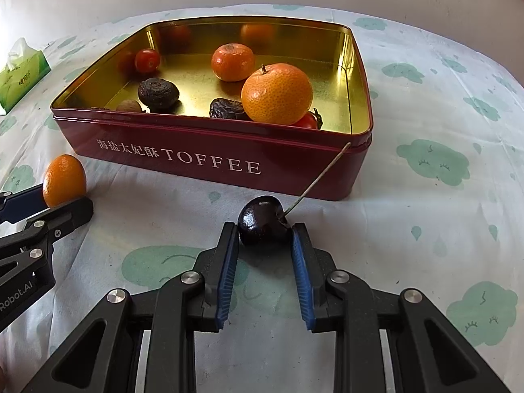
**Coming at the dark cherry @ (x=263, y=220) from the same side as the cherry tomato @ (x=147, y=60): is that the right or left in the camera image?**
Left

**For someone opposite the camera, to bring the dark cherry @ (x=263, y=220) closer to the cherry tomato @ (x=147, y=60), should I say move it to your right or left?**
Right

